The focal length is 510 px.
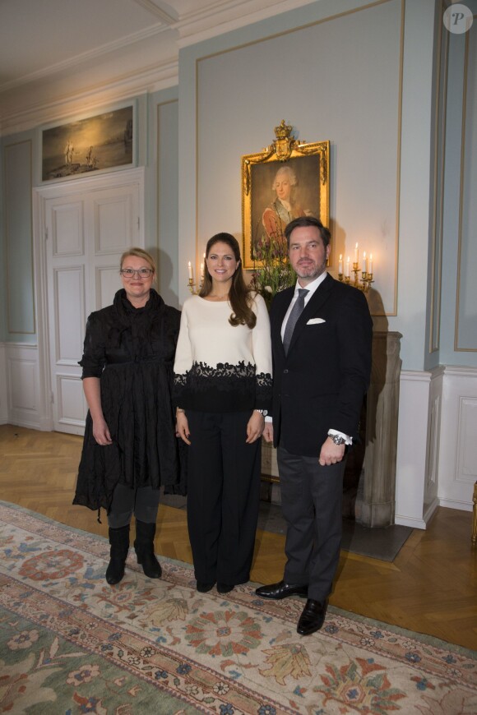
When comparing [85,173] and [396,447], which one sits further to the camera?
[85,173]

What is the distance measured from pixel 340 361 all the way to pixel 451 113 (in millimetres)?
2466

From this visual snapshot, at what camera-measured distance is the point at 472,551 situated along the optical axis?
287 centimetres

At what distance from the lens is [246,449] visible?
2.23 meters

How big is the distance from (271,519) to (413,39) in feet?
10.3

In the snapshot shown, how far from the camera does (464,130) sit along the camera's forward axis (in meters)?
3.41

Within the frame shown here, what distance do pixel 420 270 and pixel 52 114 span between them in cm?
445

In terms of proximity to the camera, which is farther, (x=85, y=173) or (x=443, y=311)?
(x=85, y=173)

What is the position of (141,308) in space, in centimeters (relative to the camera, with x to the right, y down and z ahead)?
(-46, -23, 239)

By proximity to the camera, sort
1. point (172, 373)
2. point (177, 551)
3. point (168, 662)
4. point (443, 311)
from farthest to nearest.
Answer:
point (443, 311) > point (177, 551) > point (172, 373) > point (168, 662)

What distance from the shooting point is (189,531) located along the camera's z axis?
232cm

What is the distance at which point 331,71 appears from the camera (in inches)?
135

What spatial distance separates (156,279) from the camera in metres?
4.84

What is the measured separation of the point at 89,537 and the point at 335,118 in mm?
3134

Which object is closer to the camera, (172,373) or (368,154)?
(172,373)

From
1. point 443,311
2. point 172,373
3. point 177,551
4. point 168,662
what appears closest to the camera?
point 168,662

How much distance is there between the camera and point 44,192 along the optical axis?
18.5ft

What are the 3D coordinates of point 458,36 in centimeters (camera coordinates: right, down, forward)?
(148, -215, 340)

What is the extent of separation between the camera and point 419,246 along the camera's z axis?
316cm

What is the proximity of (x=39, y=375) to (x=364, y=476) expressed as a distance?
13.3 feet

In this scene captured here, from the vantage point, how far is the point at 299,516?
2.19 m

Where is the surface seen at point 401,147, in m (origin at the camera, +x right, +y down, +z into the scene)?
(1.03, -1.32, 3.18)

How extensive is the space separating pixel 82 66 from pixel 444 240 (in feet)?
12.2
